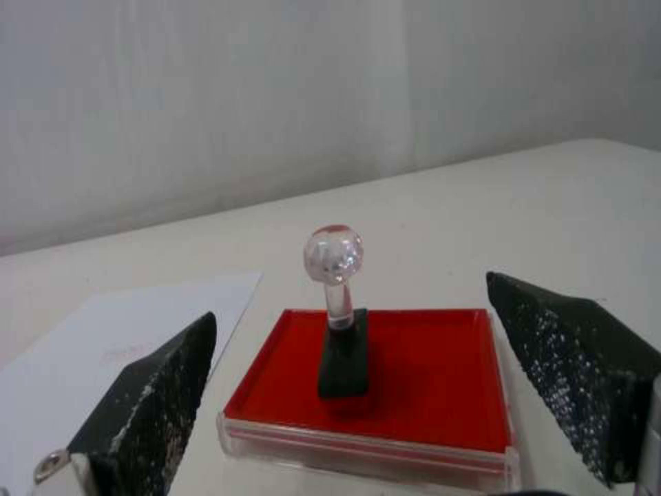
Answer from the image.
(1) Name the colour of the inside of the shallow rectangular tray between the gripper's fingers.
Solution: The inside of the tray is red.
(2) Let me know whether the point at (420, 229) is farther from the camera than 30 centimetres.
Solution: yes
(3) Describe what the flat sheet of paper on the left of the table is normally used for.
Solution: A sheet of paper is normally used for writing, drawing or printing on.
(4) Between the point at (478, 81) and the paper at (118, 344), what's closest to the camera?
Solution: the paper at (118, 344)
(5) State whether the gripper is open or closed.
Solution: Open
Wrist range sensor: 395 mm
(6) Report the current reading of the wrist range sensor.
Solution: 395 mm
